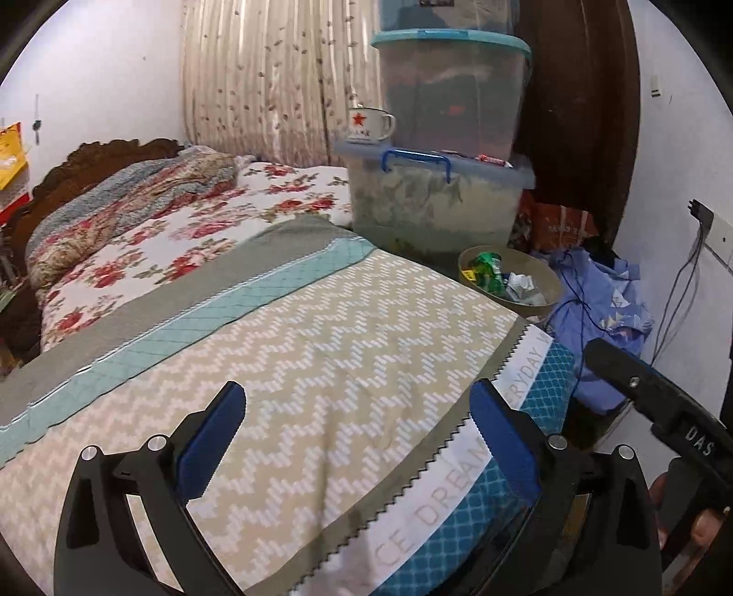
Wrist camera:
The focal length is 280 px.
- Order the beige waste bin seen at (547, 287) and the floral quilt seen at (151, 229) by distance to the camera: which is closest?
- The beige waste bin is in front.
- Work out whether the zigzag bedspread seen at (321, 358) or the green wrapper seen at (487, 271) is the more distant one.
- Farther: the green wrapper
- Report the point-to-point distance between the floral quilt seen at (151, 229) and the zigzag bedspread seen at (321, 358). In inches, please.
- Close to 45.4 inches.
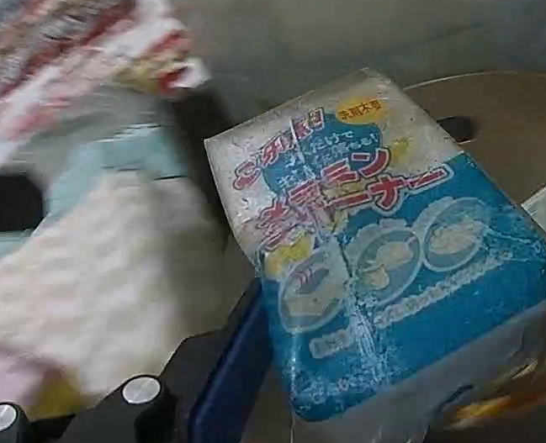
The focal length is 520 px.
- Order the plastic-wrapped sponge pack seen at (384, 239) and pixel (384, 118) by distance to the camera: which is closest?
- The plastic-wrapped sponge pack seen at (384, 239) is in front.
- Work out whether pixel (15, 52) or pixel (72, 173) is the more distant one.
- Farther: pixel (15, 52)
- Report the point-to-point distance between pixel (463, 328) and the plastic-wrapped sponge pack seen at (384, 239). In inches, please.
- Close to 1.0 inches.
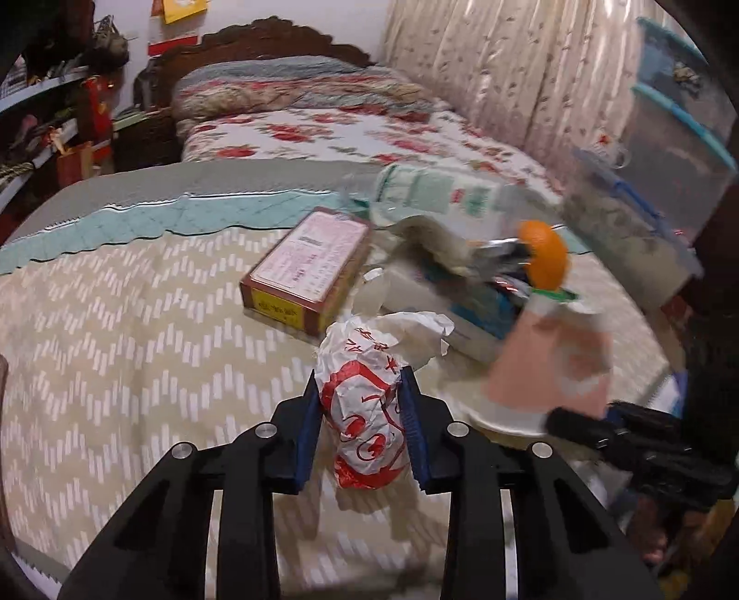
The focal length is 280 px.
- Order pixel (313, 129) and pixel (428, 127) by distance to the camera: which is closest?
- Pixel (313, 129) is in front.
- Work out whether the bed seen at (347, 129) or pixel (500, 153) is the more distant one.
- Farther: pixel (500, 153)
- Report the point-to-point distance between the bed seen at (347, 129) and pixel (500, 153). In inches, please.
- Close to 29.1 inches.
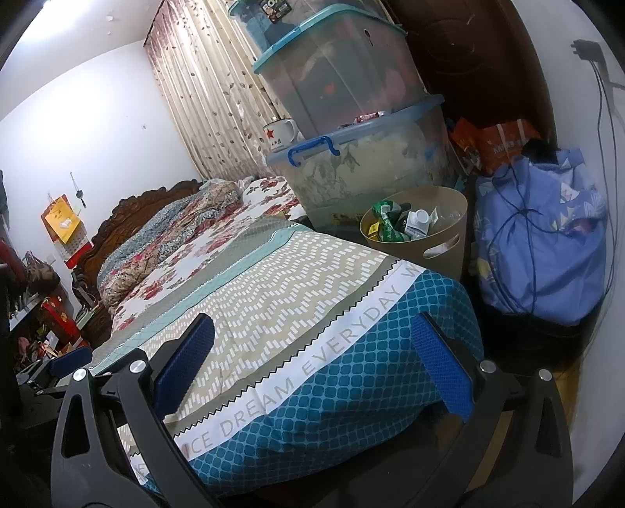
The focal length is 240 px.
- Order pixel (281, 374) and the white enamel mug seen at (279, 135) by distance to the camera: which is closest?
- Pixel (281, 374) is in front.
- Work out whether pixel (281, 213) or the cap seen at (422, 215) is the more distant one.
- Farther: pixel (281, 213)
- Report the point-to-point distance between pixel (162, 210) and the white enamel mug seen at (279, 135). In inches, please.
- Close to 77.6 inches.
